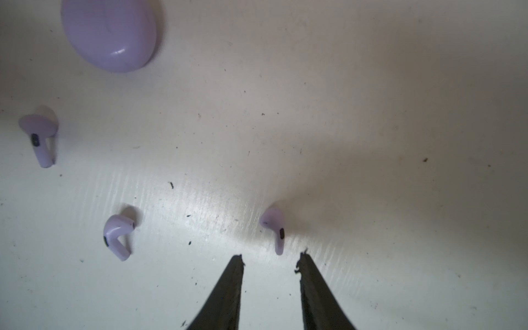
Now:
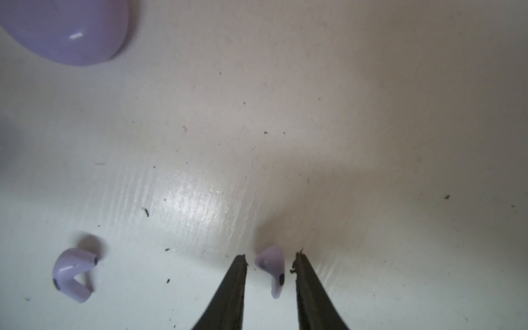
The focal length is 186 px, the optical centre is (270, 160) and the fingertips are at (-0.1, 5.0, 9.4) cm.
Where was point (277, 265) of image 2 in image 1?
[277, 222]
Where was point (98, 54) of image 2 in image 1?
[135, 63]
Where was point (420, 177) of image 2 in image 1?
[398, 144]
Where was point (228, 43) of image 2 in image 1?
[230, 46]
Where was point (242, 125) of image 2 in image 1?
[243, 110]
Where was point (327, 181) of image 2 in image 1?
[317, 151]
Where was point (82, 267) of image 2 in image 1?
[124, 229]
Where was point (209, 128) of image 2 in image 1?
[218, 114]
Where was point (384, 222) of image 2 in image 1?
[370, 185]
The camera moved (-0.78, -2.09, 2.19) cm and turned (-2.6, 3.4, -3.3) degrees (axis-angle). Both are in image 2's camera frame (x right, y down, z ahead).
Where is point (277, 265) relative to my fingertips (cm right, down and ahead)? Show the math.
In image 1: (277, 222)
Lens distortion: small
Without the rotation = (277, 222) rotated by (2.6, -3.4, 3.3) degrees = (263, 213)
Shift in y = 213 - 265 = -52 px
Pixels from centre = 213 - 160 = 53 px
Depth = (focal length × move down - pixels from centre × move ahead) / shift = (186 × (-2.09) - 53 × 2.19) / (-52) = (-388.74 - 116.07) / (-52) = -504.81 / (-52) = 9.7 cm
Right of the camera ≈ 0.4 cm
Down from the camera ≈ 5.2 cm
Offset = (right, down, depth) - fingertips = (0.4, 5.2, 9.7) - (-0.1, 5.0, 9.4) = (0.5, 0.2, 0.3) cm
Between the fingers? yes
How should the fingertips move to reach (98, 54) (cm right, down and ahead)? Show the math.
In image 1: (135, 63)
Lens distortion: small
Without the rotation = (135, 63) rotated by (2.6, -3.4, 3.3) degrees = (120, 38)
Shift in x = 120 - 98 = 22 px
Pixels from centre = 120 - 270 = -150 px
Depth = (focal length × move right - pixels from centre × move ahead) / shift = (186 × (-0.78) - (-150) × 2.19) / 22 = (-145.08 - (-328.5)) / 22 = 183.42 / 22 = 8.3 cm
Right of the camera ≈ -7.7 cm
Down from the camera ≈ -4.5 cm
Offset = (right, down, depth) - fingertips = (-7.7, -4.5, 8.3) - (-0.1, 5.0, 9.4) = (-7.6, -9.5, -1.1) cm
Between the fingers? no
